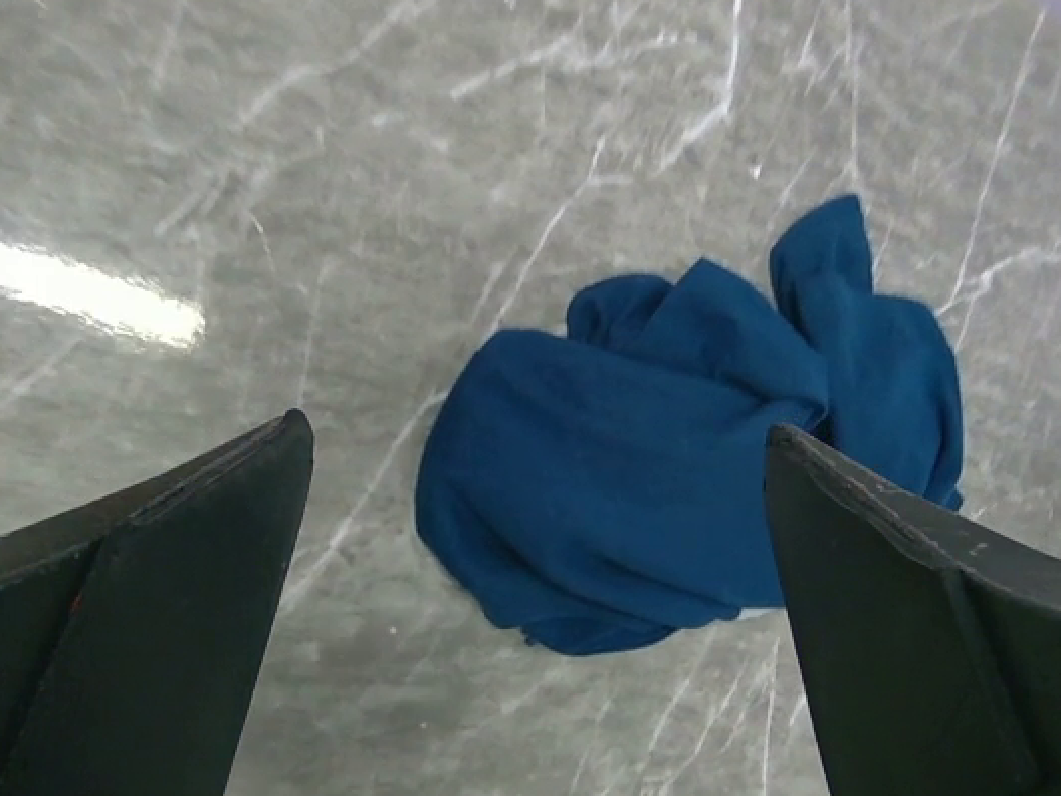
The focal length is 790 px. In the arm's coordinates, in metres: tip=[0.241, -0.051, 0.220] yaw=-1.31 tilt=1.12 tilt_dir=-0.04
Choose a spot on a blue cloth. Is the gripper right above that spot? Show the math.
Blue cloth: at (589, 481)
Where the gripper would land: (293, 451)
Gap right in the picture ≈ 0.123 m
Gap up in the picture ≈ -0.012 m
Picture right, in the arm's axes = (cos(yaw), sin(yaw)) = (cos(-1.31), sin(-1.31)) = (0.258, -0.966)
Picture up, in the arm's axes = (-sin(yaw), cos(yaw)) = (0.966, 0.258)
Move = gap right × picture right + gap up × picture up = 0.123 × (0.258, -0.966) + (-0.012) × (0.966, 0.258) = (0.020, -0.122) m
Target = tip + move = (0.241, -0.051) + (0.020, -0.122) = (0.261, -0.173) m
Length of the move = √(0.020² + (-0.122)²) = 0.124 m
Lined up (within 0.02 m)? 0.124 ≥ 0.02, so no
